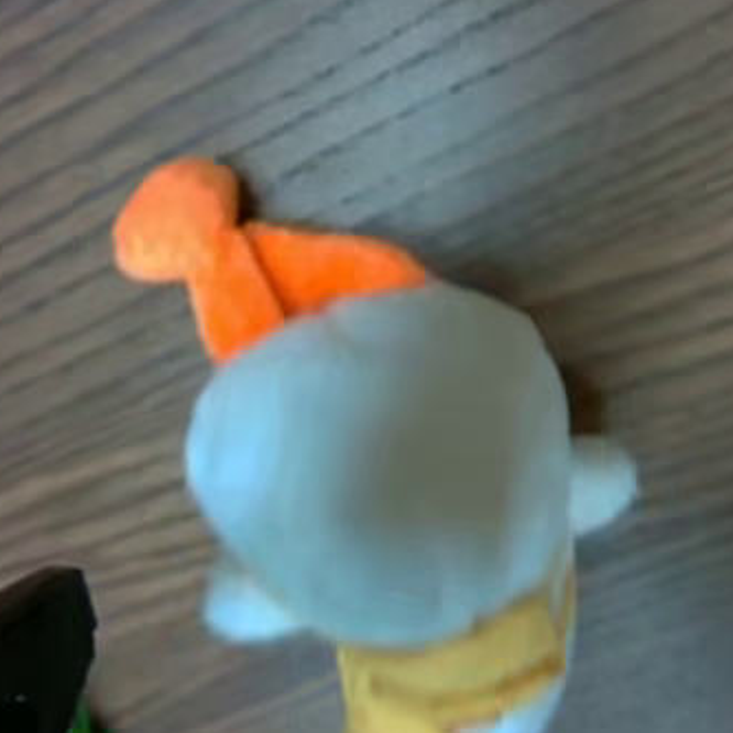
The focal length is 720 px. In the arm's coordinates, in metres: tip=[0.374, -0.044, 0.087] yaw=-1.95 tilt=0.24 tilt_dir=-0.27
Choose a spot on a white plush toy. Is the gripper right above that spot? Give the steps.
White plush toy: at (403, 489)
Where the gripper would land: (422, 520)
Offset right in the image ~ -0.003 m
Offset up in the image ~ 0.005 m
Image right, in the arm's axes = (cos(yaw), sin(yaw)) = (cos(-1.95), sin(-1.95)) = (-0.370, -0.929)
Image up, in the arm's axes = (-sin(yaw), cos(yaw)) = (0.929, -0.370)
Move = offset right * image right + offset up * image up = -0.003 * (-0.370, -0.929) + 0.005 * (0.929, -0.370) = (0.006, 0.001) m
New position = tip + move = (0.374, -0.044) + (0.006, 0.001) = (0.380, -0.043) m
Distance to move = sqrt(0.006**2 + 0.001**2) = 0.006 m
Lined up (within 0.02 m)? 0.006 < 0.02, so yes
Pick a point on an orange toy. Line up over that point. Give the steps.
Orange toy: at (260, 271)
Where the gripper would land: (422, 520)
Offset right in the image ~ -0.040 m
Offset up in the image ~ 0.038 m
Image right, in the arm's axes = (cos(yaw), sin(yaw)) = (cos(-1.95), sin(-1.95)) = (-0.370, -0.929)
Image up, in the arm's axes = (-sin(yaw), cos(yaw)) = (0.929, -0.370)
Move = offset right * image right + offset up * image up = -0.040 * (-0.370, -0.929) + 0.038 * (0.929, -0.370) = (0.050, 0.023) m
New position = tip + move = (0.374, -0.044) + (0.050, 0.023) = (0.424, -0.021) m
Distance to move = sqrt(0.050**2 + 0.023**2) = 0.055 m
Already lined up (within 0.02 m)? 0.055 >= 0.02, so no
